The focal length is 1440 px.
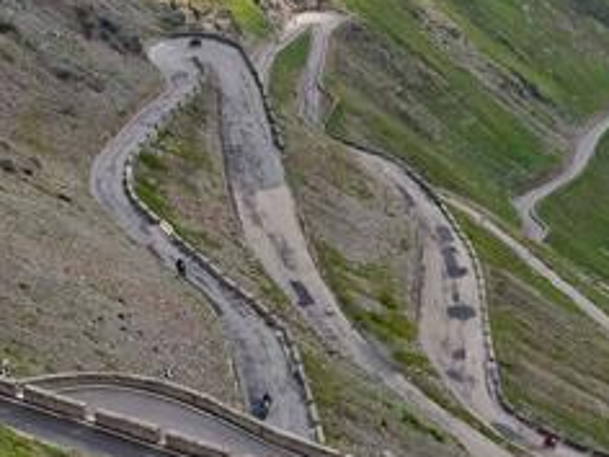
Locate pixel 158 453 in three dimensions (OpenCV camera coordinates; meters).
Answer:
(-5.47, 8.54, 55.48)

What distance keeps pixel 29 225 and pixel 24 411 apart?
2382 centimetres

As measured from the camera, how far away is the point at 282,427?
68389mm

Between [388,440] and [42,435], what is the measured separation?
867 inches

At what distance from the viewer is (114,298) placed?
248 ft

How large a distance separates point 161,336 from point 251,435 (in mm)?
12895

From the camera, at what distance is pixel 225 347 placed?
75766 mm

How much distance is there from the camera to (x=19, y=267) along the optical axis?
7227 centimetres

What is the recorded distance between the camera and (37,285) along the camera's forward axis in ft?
235

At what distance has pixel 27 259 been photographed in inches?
2892

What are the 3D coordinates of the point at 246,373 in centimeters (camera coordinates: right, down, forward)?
(-291, 738, 7409)

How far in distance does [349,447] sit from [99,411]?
636 inches

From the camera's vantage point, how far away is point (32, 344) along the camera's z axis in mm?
66190

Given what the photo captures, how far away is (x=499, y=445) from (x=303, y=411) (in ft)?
41.5

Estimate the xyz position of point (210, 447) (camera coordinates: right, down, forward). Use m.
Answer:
(-3.55, 8.37, 55.47)

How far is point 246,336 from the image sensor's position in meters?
78.7

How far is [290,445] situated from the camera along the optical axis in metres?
60.9
